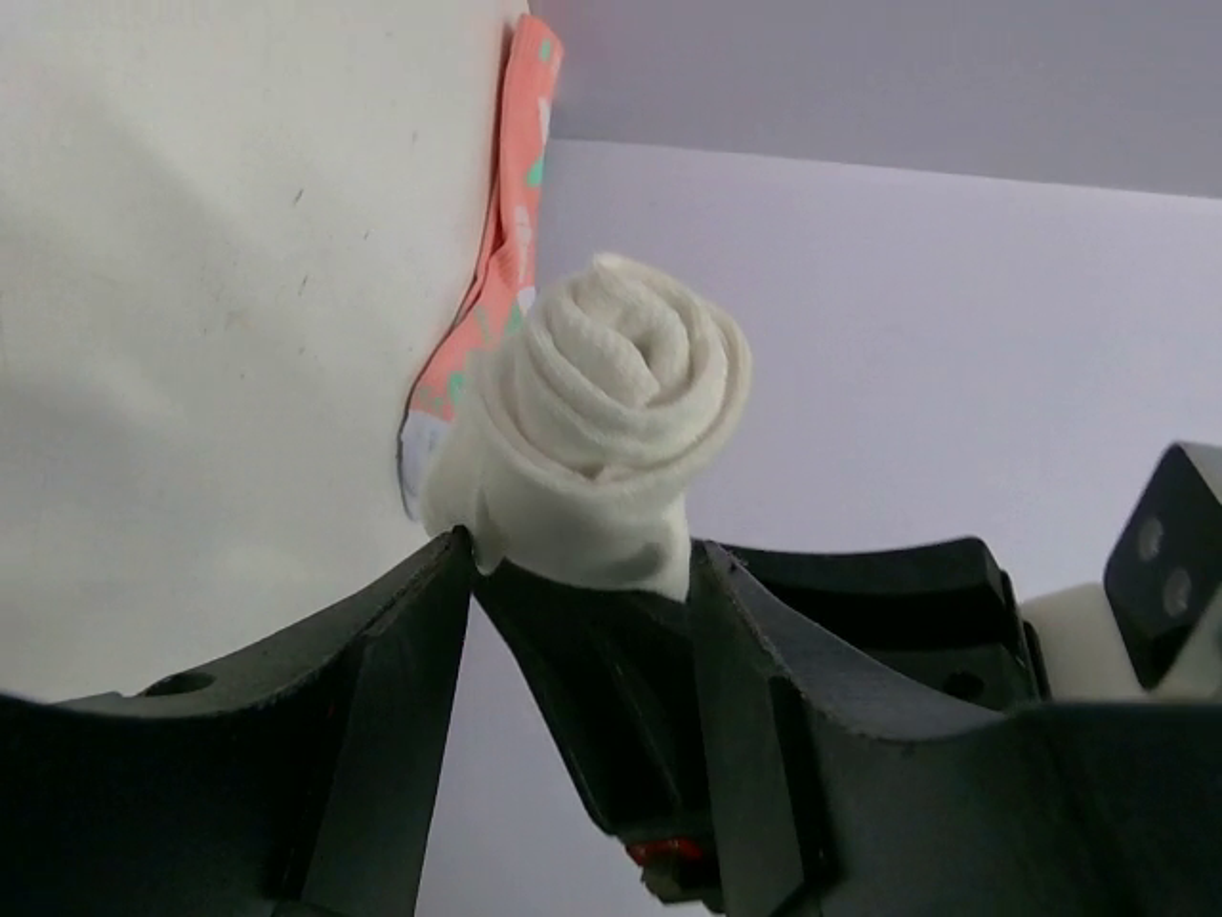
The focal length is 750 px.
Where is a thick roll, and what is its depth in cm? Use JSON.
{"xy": [587, 425], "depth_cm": 12.8}
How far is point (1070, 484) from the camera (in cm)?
56.9
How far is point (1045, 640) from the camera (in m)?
0.168
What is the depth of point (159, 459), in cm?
25.8
